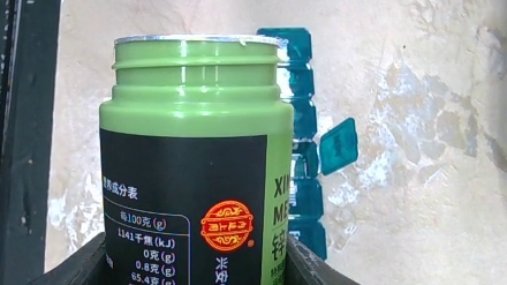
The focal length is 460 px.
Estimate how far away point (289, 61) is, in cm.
32.3
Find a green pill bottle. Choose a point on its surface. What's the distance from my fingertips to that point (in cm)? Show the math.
Where the fingertips would meet: pixel (197, 242), depth ≈ 14.9 cm
Green pill bottle: pixel (196, 122), depth ≈ 9.4 cm
Forward = object depth − fingertip depth = 9.4 − 14.9 = -5.5 cm
Right of the fingertips ≈ 0.0 cm
Down from the fingertips ≈ -3.1 cm
Total distance = √(forward² + right² + down²) = √((-5.5)² + 0.0² + (-3.1)²) = 6.3 cm
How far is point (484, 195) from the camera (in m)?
0.32
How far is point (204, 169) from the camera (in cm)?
9.7
